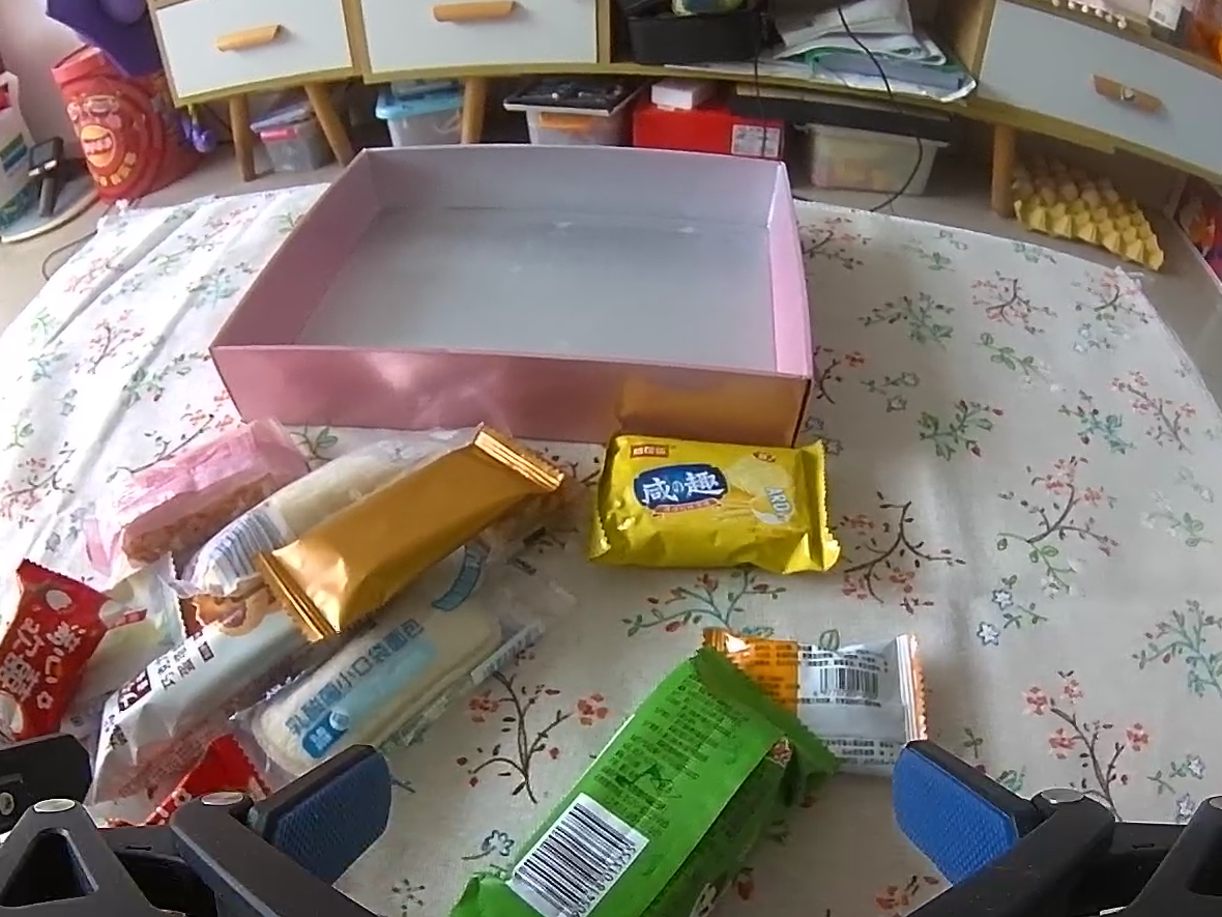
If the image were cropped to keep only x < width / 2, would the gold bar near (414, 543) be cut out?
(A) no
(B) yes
(A) no
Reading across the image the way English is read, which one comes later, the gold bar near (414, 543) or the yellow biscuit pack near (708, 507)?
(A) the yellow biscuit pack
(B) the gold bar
(A) the yellow biscuit pack
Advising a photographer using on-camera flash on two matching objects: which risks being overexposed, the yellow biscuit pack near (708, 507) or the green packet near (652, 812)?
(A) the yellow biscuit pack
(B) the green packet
(B) the green packet
